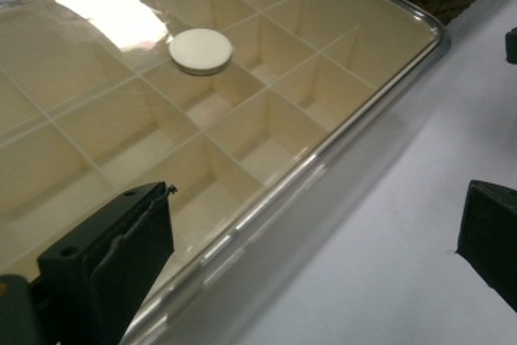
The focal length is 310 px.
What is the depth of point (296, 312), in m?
0.19
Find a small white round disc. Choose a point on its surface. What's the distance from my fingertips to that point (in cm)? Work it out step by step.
Where the fingertips would meet: pixel (311, 194), depth ≈ 11.4 cm
Small white round disc: pixel (200, 46), depth ≈ 18.0 cm
Ahead = object depth - fingertip depth = 18.0 - 11.4 = 6.6 cm
Right of the fingertips ≈ -5.8 cm
Down from the fingertips ≈ -8.0 cm
Straight-line distance = √(ahead² + right² + down²) = √(6.6² + (-5.8)² + (-8.0)²) = 11.9 cm
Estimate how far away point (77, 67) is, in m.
0.23
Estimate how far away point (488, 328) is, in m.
0.20
